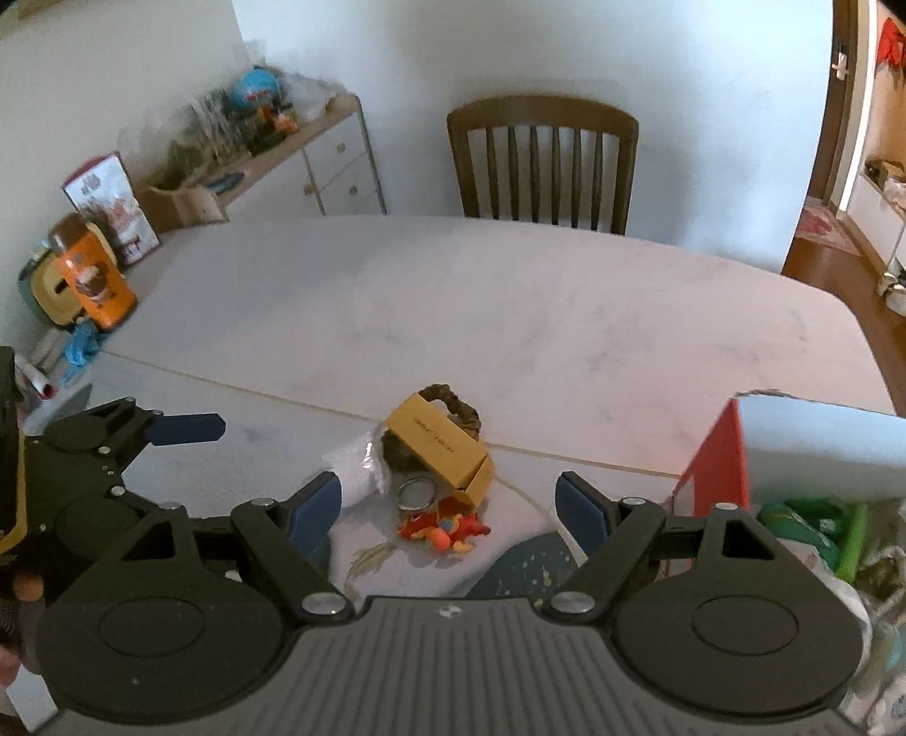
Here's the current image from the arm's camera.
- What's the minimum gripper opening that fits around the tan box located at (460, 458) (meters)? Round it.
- It measures about 0.03 m.
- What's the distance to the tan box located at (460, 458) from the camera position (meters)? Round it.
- About 0.24 m from the camera.
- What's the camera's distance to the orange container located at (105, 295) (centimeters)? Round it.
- Maybe 44 cm.
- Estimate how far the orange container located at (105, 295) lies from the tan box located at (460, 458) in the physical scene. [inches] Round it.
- About 22 in, straight-line.
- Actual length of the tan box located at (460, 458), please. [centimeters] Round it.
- Roughly 8 cm at its longest.
